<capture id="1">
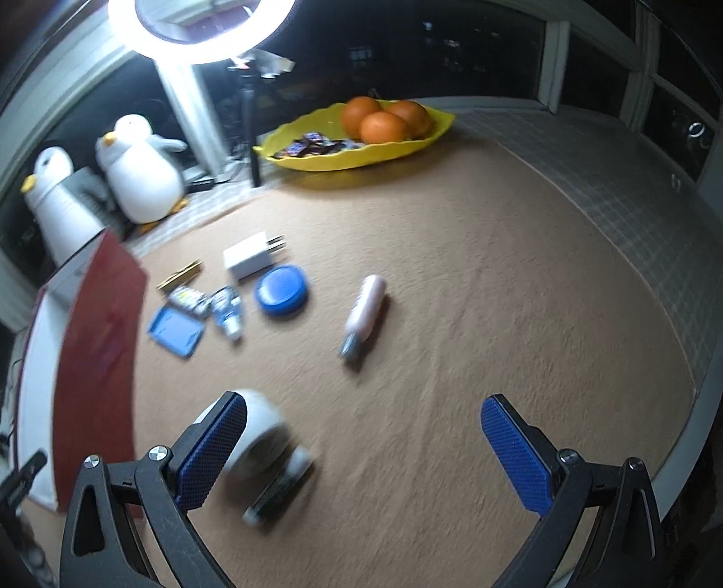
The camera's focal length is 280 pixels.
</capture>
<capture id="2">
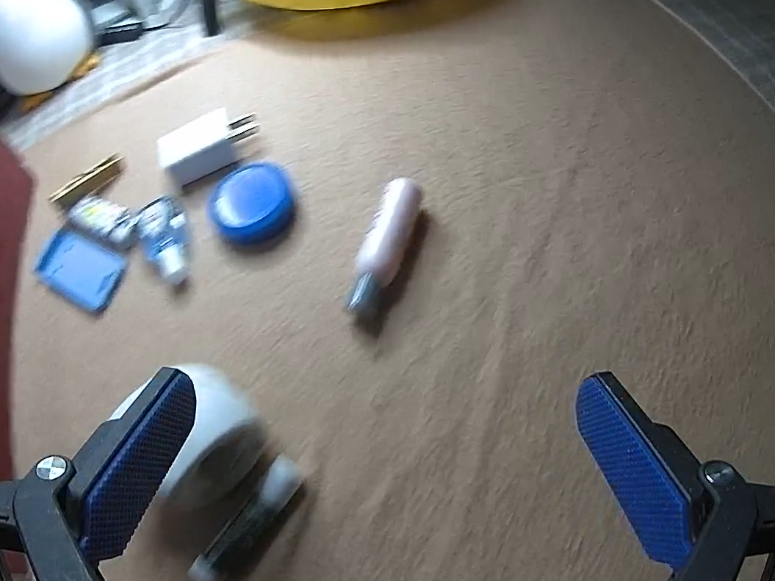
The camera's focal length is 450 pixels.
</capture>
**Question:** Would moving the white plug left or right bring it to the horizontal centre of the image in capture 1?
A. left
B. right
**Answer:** B

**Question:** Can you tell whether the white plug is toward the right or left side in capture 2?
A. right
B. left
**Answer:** B

